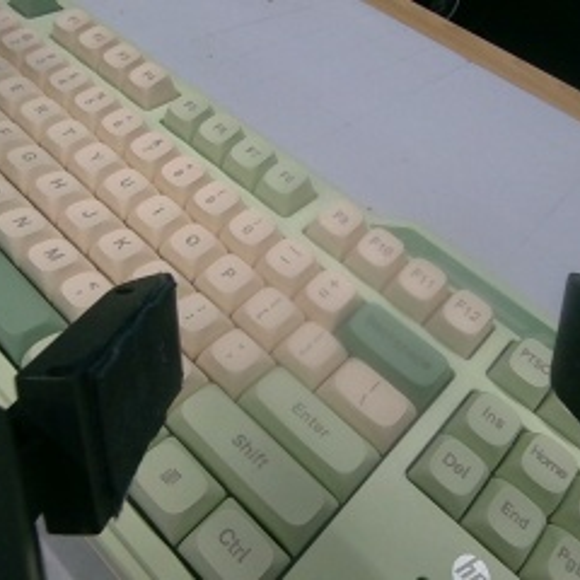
To tow the green key located at <380, 341> toward the nearer side edge of the picture, do you pull it right?
(A) yes
(B) no
A
Going left to right through the image, is the green key located at <380, 341> the first of the Ctrl key located at <228, 549> and the green key located at <380, 341> you would count?
(A) no
(B) yes
A
If rows were numbered upward starting from the bottom edge, which of the green key located at <380, 341> or the Ctrl key located at <228, 549> would be in a higher-numbered row?
(A) the green key
(B) the Ctrl key
A
